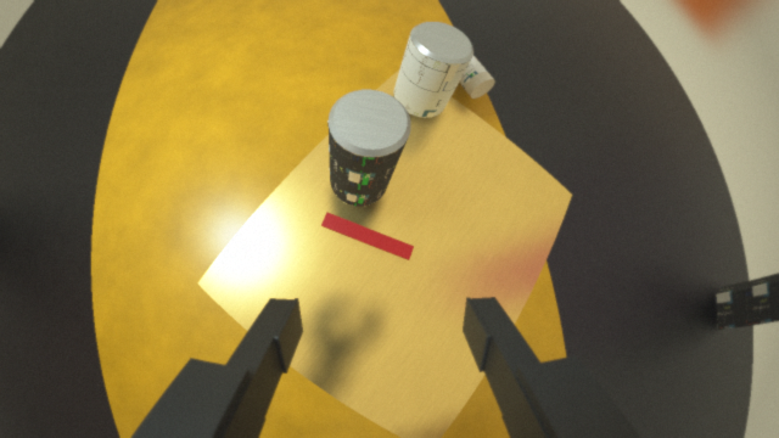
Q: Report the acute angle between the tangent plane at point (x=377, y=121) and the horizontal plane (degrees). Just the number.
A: 0
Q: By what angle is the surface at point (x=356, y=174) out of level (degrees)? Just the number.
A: 90
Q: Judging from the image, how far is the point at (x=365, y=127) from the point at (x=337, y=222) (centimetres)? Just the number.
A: 12.7
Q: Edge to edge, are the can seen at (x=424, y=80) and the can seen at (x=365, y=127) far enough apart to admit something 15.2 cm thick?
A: no
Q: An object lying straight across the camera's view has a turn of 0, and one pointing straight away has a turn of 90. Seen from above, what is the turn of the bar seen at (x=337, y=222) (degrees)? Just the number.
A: 20
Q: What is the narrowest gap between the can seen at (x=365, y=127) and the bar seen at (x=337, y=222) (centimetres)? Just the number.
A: 1.7
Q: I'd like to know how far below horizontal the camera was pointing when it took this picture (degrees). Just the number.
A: 71
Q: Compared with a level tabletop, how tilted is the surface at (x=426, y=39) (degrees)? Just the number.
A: 1
